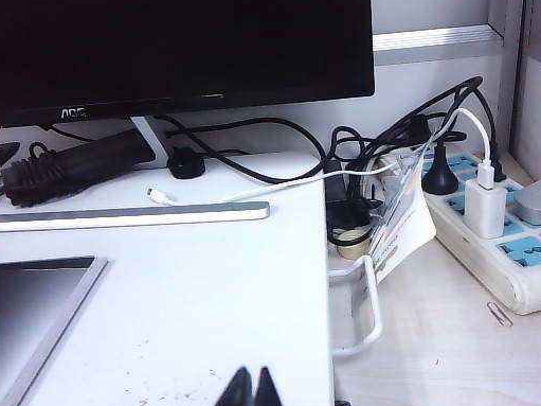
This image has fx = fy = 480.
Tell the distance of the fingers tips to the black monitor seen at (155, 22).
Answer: 14.7 in from the fingertips.
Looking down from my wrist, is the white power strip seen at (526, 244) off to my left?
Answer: No.
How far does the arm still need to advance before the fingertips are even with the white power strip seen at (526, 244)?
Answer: 9.6 in in the pointing direction.
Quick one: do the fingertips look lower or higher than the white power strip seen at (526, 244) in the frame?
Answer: In the frame, the fingertips appear lower than the white power strip seen at (526, 244).
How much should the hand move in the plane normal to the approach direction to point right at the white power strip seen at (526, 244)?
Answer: You'd move 7.2 in to the right and 6.1 in down.
